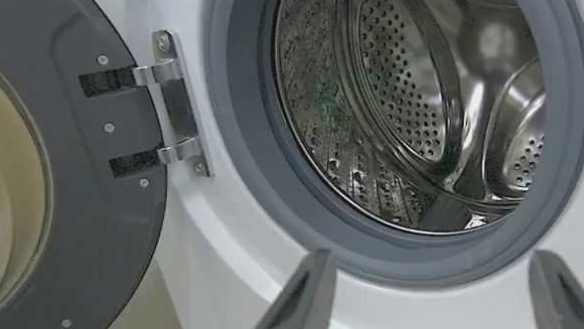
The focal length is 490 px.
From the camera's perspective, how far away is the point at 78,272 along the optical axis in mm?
499

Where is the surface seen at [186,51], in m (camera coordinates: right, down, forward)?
(-0.090, -0.101, 0.501)

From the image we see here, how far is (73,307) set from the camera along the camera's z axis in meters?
0.506

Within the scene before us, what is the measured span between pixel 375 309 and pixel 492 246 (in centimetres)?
15.0

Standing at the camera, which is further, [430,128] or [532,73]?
[430,128]

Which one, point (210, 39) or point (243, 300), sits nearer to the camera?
point (210, 39)

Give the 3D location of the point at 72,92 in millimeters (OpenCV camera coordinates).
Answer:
(-174, -56, 468)

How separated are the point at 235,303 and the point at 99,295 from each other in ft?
0.434

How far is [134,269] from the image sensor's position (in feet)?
1.707

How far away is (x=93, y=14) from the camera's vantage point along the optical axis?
18.42 inches

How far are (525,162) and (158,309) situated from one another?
812 millimetres

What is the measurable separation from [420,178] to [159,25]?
459 millimetres

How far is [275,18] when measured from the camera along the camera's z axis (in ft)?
1.629

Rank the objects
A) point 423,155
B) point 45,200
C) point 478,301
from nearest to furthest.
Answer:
point 478,301 → point 45,200 → point 423,155

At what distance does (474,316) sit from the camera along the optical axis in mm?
394

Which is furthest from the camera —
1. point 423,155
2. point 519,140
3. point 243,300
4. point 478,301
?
point 423,155

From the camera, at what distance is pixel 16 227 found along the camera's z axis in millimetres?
456

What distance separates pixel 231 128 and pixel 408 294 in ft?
0.746

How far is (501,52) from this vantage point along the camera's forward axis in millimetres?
665

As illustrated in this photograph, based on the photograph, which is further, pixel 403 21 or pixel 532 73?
pixel 403 21

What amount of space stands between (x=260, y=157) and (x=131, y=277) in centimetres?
17.3

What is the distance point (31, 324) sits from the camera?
0.494m

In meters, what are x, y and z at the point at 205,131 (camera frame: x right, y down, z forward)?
(-0.080, -0.030, 0.526)
